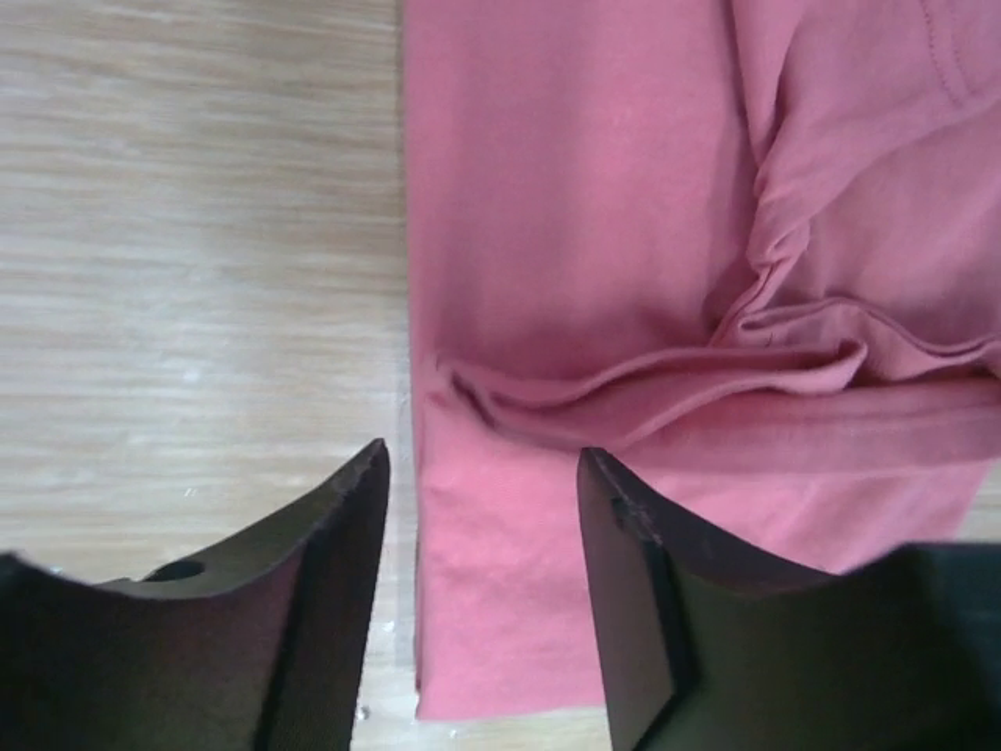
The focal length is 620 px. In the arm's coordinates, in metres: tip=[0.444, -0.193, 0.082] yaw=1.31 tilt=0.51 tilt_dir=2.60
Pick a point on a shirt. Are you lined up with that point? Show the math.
Shirt: pixel (626, 282)
Going straight down, the gripper lands at: (467, 384)
Offset right in the picture: about 0.055 m
Offset up in the picture: about 0.027 m
Picture right, in the arm's axes = (cos(yaw), sin(yaw)) = (cos(1.31), sin(1.31)) = (0.258, 0.966)
Picture up, in the arm's axes = (-sin(yaw), cos(yaw)) = (-0.966, 0.258)
Move = offset right * picture right + offset up * picture up = 0.055 * (0.258, 0.966) + 0.027 * (-0.966, 0.258) = (-0.012, 0.060) m
Target = tip + move = (0.444, -0.193) + (-0.012, 0.060) = (0.432, -0.133) m
Length of the move = sqrt((-0.012)^2 + 0.060^2) = 0.061 m
Lined up (within 0.02 m)? 0.061 >= 0.02, so no
